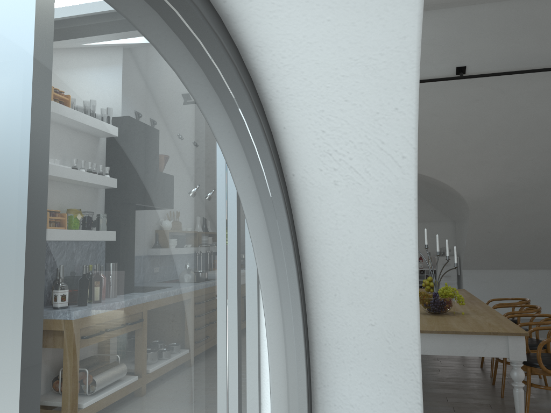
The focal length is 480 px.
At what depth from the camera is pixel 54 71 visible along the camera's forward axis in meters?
32.3

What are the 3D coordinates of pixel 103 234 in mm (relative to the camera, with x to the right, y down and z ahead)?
(-11976, 2927, 33225)

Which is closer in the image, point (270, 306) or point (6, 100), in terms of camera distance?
point (270, 306)

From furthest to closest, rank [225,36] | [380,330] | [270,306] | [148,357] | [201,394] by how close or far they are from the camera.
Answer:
[148,357] > [201,394] > [270,306] > [380,330] > [225,36]

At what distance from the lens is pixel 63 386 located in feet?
99.6

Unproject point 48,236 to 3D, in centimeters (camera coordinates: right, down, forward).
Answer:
(-1554, 303, 3268)

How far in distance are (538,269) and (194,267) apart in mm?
25476

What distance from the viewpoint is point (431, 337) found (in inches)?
142

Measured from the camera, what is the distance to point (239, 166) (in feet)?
49.0

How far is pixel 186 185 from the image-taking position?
108ft

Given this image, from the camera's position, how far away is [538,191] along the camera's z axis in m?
7.46

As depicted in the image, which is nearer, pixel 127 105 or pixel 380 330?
pixel 380 330

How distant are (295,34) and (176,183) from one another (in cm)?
3320

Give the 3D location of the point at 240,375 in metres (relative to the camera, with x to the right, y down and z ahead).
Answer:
(-1.01, 5.35, 13.94)

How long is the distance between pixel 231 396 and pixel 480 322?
455 inches

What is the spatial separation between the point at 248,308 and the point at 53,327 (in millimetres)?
22740

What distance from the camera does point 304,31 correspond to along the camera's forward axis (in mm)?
654

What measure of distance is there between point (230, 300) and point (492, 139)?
10.3m

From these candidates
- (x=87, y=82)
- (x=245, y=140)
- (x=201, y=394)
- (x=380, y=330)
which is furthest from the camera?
(x=87, y=82)

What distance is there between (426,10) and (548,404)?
4247 mm

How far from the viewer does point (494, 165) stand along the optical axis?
7.18 m

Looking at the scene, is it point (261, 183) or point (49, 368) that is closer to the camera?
point (261, 183)

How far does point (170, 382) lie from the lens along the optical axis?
29511 mm
